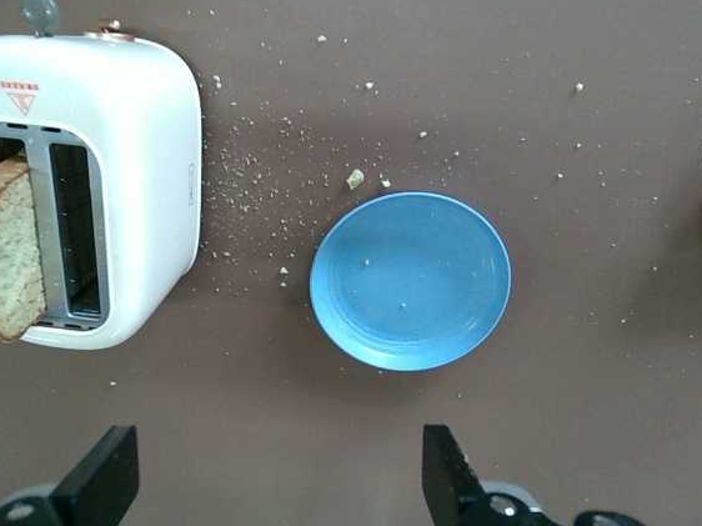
Question: To get to the toaster, must the blue plate @ (x=410, y=287) move right or left in the picture?
Answer: left

Question: Moving the toaster so it sits at the blue plate @ (x=410, y=287): farther from the camera, or closer to the camera?
Answer: farther

Question: Direction in the image for moving the blue plate @ (x=410, y=287) to the toaster? Answer up or down.
Answer: up

Question: Does the blue plate @ (x=410, y=287) measure wider than 3 inches?
Answer: yes

